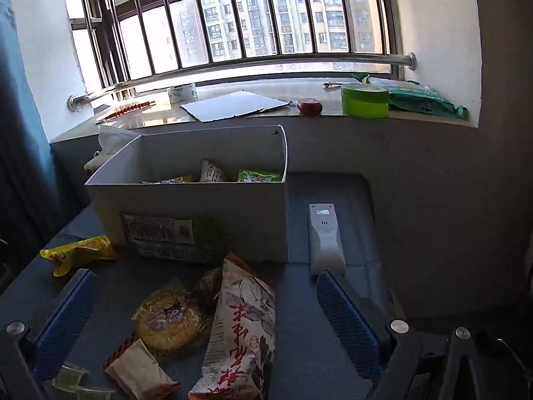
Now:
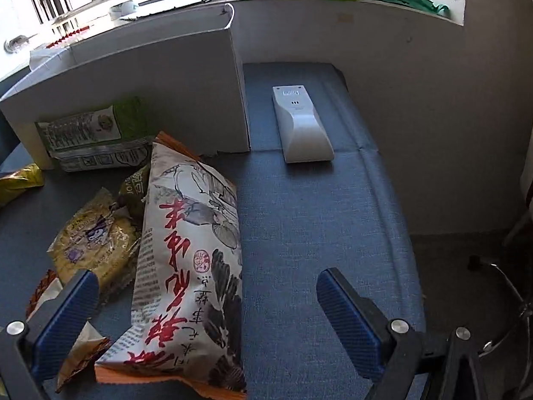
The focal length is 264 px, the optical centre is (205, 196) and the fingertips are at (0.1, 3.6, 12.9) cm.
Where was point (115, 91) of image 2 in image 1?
[196, 209]
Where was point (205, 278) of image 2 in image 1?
[255, 351]
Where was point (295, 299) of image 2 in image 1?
[305, 367]
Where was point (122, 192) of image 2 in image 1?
[197, 287]
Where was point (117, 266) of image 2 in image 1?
[191, 338]
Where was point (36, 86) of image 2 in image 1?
[128, 187]
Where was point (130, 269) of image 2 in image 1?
[198, 340]
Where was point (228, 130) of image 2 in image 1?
[273, 247]
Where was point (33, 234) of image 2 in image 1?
[110, 301]
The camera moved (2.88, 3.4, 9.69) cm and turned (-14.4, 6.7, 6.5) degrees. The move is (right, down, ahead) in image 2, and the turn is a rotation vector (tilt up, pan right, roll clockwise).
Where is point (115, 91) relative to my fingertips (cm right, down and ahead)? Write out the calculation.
Same point in image 1: (196, 209)
Lens distortion: too large to triangulate
Estimated depth ≈ 21.1 cm
Right of the camera ≈ -7.9 cm
Down from the camera ≈ -9.3 cm
Offset = (right, down, depth) − fingertips = (-7.9, -9.3, 21.1) − (0.1, 3.6, 12.9) = (-8.0, -12.9, 8.2) cm
Between the fingers? no
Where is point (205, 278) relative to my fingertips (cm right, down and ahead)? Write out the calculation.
Same point in image 1: (255, 351)
Lens distortion: too large to triangulate
Estimated depth ≈ 11.4 cm
Right of the camera ≈ 0.0 cm
Down from the camera ≈ 3.7 cm
Offset = (right, down, depth) − fingertips = (0.0, 3.7, 11.4) − (0.1, 3.6, 12.9) = (-0.1, 0.1, -1.5) cm
Between the fingers? yes
